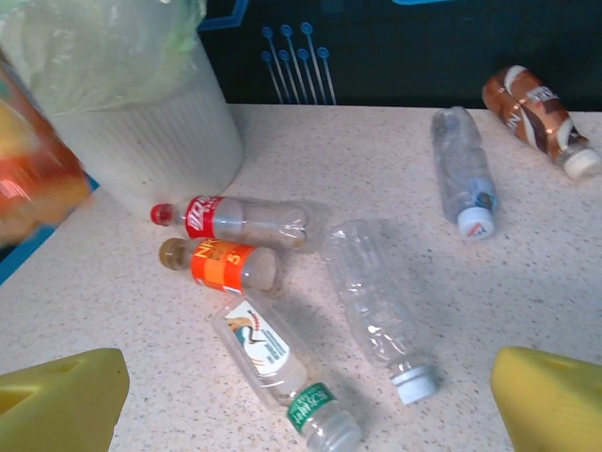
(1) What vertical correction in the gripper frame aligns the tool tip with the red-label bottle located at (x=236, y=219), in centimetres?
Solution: It's 11.1 centimetres down in the gripper's frame.
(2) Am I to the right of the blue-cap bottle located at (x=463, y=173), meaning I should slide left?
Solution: No
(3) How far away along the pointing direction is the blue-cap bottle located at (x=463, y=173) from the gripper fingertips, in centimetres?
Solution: 30.5 centimetres.
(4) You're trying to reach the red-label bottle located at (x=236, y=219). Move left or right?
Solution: I'd say left.
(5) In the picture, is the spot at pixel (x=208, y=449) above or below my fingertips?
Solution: The spot at pixel (x=208, y=449) appears below the fingertips in the picture.
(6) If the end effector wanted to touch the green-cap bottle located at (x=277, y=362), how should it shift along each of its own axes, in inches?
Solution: Shift 0.9 inches to the left, 6.2 inches down and 6.1 inches forward.
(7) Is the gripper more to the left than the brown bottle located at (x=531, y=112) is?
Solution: Yes
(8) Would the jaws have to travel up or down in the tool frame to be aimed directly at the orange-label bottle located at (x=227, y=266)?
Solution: The gripper should go down.
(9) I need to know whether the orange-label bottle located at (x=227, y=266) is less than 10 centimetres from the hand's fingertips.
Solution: No
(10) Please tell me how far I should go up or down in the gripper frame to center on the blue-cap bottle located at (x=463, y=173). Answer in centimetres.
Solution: The TCP, moving up or down in the tool frame to center on the blue-cap bottle located at (x=463, y=173), needs to go 4.6 centimetres down.
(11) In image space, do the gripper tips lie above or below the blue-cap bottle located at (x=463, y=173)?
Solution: The gripper tips appear below the blue-cap bottle located at (x=463, y=173) in the image.
